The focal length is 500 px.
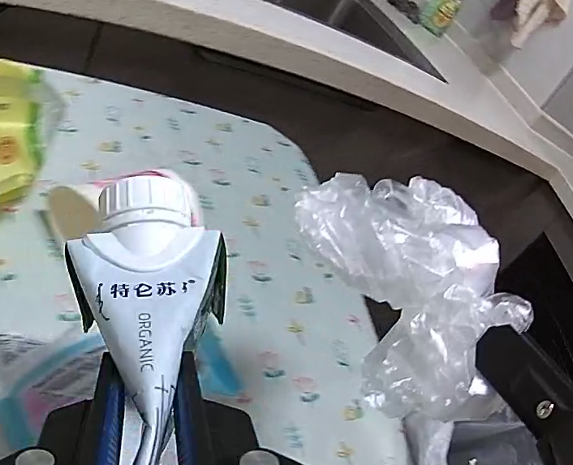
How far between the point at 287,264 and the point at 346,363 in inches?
3.61

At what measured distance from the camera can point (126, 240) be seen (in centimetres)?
12.7

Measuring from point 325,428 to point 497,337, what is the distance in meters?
0.190

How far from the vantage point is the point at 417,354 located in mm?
167

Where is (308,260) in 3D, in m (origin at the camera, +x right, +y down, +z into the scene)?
(0.018, 0.023, 0.422)

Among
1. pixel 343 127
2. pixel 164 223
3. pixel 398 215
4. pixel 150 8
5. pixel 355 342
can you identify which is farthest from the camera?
pixel 343 127

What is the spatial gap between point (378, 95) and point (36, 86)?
50.7 cm

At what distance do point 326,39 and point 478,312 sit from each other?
1.842 feet

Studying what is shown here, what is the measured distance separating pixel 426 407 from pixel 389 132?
2.156 feet

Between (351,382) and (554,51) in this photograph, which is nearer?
(351,382)

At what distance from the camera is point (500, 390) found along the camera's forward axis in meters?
0.152

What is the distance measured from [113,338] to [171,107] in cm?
39.4

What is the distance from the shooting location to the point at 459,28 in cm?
128.1

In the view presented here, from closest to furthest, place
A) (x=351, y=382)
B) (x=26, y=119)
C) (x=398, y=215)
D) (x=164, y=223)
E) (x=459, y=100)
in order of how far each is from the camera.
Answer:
(x=164, y=223), (x=398, y=215), (x=26, y=119), (x=351, y=382), (x=459, y=100)

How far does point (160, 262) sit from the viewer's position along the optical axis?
12.4 cm

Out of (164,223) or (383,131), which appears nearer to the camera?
(164,223)

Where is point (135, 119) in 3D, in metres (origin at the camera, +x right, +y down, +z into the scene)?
(-0.132, -0.102, 0.425)

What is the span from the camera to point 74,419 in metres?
0.086

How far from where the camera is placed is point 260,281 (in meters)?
0.375

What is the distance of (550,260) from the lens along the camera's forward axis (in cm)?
106.0

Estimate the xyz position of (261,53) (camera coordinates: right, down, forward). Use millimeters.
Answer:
(-22, -210, 566)

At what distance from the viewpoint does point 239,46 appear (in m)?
0.548

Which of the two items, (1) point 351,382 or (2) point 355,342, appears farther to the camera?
(2) point 355,342
